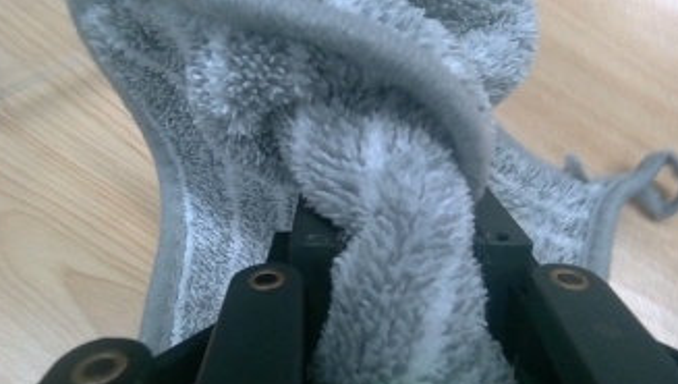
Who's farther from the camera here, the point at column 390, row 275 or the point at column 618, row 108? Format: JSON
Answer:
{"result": "point at column 618, row 108"}
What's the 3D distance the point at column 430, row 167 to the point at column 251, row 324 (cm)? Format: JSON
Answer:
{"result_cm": 3.9}
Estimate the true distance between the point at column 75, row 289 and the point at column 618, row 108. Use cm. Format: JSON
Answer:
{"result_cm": 23.7}
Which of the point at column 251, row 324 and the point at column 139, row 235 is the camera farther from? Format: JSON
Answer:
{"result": "point at column 139, row 235"}
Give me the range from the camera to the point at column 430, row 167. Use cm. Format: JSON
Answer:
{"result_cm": 7.8}
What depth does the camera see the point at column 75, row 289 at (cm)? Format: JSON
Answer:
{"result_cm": 18.3}
